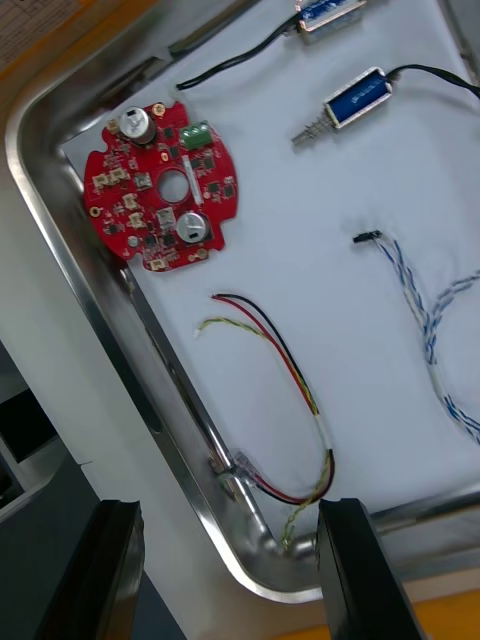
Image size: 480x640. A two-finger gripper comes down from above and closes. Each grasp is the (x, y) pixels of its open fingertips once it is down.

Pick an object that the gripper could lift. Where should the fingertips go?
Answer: [[335, 60], [373, 139]]

